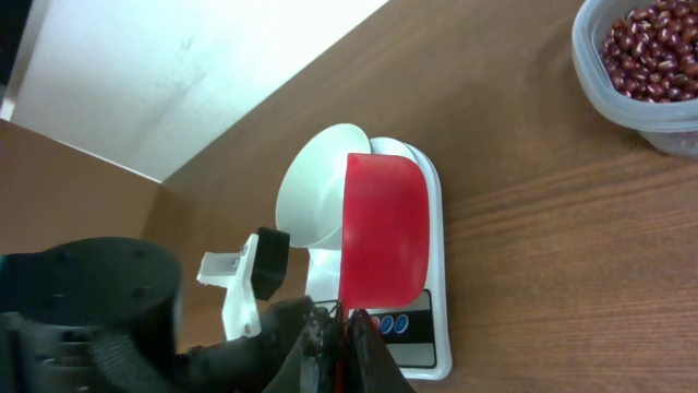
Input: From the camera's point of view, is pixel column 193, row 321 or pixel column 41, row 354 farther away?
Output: Pixel column 193, row 321, it's more distant.
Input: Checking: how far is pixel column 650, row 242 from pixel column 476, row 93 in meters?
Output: It's about 0.198 m.
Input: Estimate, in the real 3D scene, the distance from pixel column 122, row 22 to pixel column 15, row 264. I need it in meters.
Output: 0.638 m
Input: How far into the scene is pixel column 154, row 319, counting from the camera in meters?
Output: I'd estimate 0.133 m.
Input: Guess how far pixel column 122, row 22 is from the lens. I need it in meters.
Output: Approximately 0.612 m.
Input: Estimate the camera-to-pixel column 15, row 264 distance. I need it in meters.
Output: Around 0.134 m.
